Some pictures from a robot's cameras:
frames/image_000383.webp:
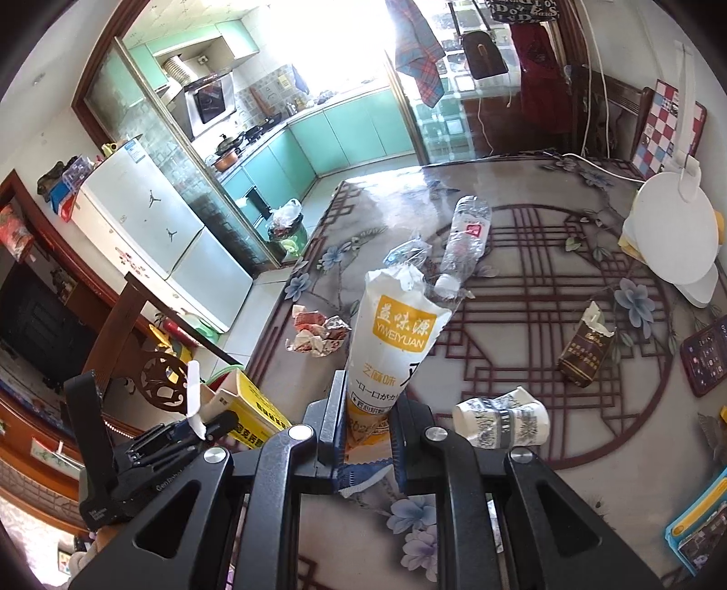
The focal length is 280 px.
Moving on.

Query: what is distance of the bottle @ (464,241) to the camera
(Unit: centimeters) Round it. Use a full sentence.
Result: Along the camera's viewing axis, the bottle @ (464,241) is 36cm out.
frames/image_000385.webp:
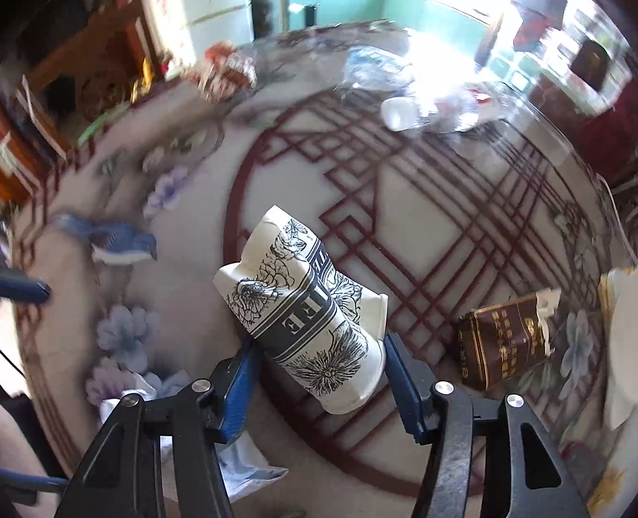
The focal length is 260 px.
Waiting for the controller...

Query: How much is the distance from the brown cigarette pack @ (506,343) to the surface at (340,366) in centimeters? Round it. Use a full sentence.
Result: The Euclidean distance from the brown cigarette pack @ (506,343) to the surface at (340,366) measures 10cm.
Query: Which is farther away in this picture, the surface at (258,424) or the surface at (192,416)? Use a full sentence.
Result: For the surface at (258,424) versus the surface at (192,416), the deeper object is the surface at (258,424).
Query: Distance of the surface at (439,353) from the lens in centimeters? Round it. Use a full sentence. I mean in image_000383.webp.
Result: The depth of the surface at (439,353) is 34cm.
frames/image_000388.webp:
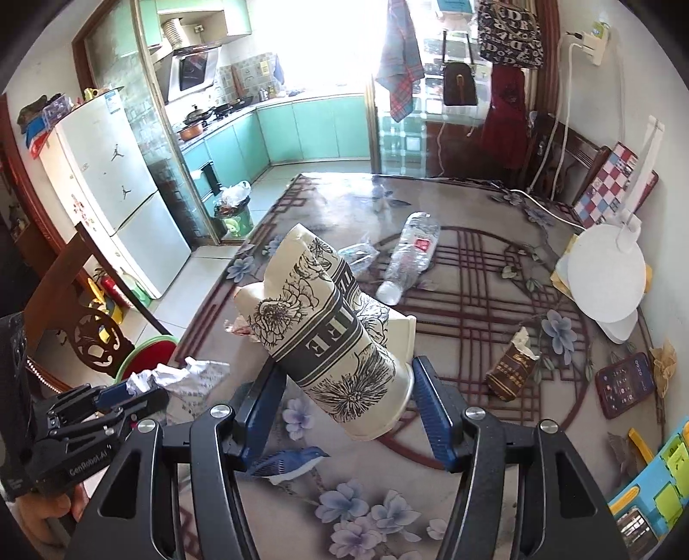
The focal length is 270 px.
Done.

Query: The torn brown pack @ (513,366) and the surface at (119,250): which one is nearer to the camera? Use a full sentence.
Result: Of the two, the torn brown pack @ (513,366) and the surface at (119,250), the one nearest the camera is the torn brown pack @ (513,366).
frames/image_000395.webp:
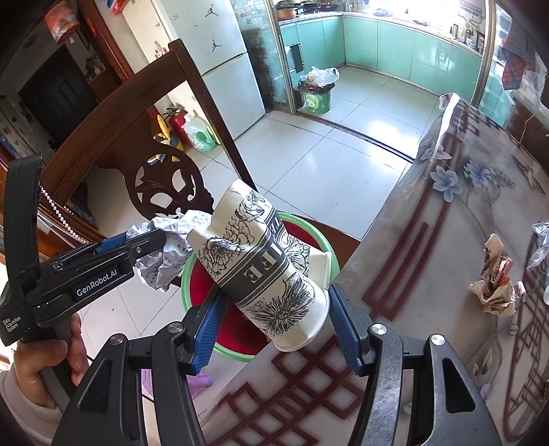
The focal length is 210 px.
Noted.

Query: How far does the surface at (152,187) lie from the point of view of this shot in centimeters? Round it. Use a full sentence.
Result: The range from the camera to the surface at (152,187) is 38cm.
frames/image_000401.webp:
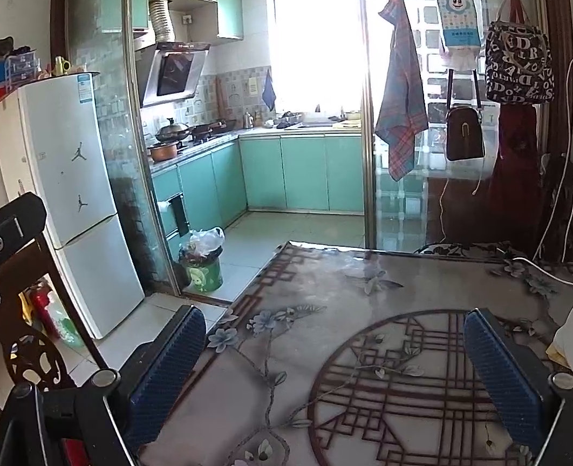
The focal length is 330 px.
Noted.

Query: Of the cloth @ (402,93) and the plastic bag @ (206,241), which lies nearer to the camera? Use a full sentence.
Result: For the cloth @ (402,93) versus the plastic bag @ (206,241), closer to the camera is the cloth.
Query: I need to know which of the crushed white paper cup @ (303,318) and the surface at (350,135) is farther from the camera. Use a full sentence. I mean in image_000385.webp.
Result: Of the two, the crushed white paper cup @ (303,318) and the surface at (350,135), the farther is the surface at (350,135).
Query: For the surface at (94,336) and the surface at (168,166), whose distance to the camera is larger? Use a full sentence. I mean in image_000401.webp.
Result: Given the surface at (94,336) and the surface at (168,166), the farther one from the lens is the surface at (168,166).
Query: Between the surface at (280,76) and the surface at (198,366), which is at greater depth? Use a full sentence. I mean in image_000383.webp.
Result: Between the surface at (198,366) and the surface at (280,76), the one that lies farther from the camera is the surface at (280,76).
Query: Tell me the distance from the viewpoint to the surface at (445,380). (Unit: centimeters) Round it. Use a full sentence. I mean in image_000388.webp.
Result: By my estimate, the surface at (445,380) is 30cm from the camera.
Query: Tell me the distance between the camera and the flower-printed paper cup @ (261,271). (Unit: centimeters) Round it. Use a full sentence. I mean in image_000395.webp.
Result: The camera depth at the flower-printed paper cup @ (261,271) is 10cm.
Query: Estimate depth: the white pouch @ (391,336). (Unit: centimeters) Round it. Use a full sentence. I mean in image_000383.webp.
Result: The white pouch @ (391,336) appears at a camera distance of 8cm.
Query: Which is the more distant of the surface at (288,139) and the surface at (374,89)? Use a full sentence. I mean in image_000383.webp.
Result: Of the surface at (288,139) and the surface at (374,89), the more remote from the camera is the surface at (288,139).
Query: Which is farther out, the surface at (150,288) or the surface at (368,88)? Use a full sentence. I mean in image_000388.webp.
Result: Between the surface at (150,288) and the surface at (368,88), the greater distance from the camera belongs to the surface at (150,288).
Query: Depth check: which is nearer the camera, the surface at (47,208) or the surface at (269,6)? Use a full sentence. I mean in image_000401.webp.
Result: For the surface at (47,208) versus the surface at (269,6), closer to the camera is the surface at (47,208).
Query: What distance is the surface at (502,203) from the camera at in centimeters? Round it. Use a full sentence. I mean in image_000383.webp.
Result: The range from the camera to the surface at (502,203) is 45cm.
